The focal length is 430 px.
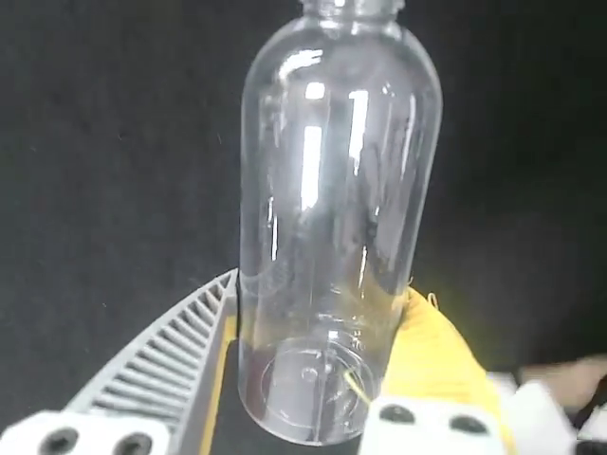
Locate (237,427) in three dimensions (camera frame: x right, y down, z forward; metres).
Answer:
(-0.029, 0.110, 0.232)

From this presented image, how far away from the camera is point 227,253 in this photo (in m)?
0.207

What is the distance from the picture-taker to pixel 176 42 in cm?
18.3

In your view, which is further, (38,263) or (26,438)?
(38,263)

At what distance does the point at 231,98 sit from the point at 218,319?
11.1 cm

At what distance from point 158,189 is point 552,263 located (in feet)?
0.576

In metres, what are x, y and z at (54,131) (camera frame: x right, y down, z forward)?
(-0.113, -0.043, 0.206)

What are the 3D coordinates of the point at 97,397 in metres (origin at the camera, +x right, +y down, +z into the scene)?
(-0.037, 0.033, 0.081)

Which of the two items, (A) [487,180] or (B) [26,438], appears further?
(A) [487,180]

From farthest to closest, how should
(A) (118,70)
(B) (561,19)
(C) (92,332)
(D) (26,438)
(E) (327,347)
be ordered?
(C) (92,332)
(A) (118,70)
(B) (561,19)
(E) (327,347)
(D) (26,438)

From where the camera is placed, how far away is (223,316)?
0.110 meters

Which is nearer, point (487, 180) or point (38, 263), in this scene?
point (487, 180)

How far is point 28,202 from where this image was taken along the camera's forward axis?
22.1 centimetres

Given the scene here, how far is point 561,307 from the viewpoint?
0.183 meters

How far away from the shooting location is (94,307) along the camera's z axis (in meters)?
0.232

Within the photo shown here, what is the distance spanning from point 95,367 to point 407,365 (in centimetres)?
20.8

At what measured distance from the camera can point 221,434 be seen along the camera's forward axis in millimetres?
236

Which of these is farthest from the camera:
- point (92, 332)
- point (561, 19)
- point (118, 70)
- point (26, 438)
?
point (92, 332)

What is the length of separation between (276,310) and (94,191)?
14.5cm

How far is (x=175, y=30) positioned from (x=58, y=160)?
0.286ft

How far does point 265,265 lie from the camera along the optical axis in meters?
0.106

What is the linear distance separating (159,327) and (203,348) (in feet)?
0.039

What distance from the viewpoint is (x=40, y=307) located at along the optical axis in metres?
0.239
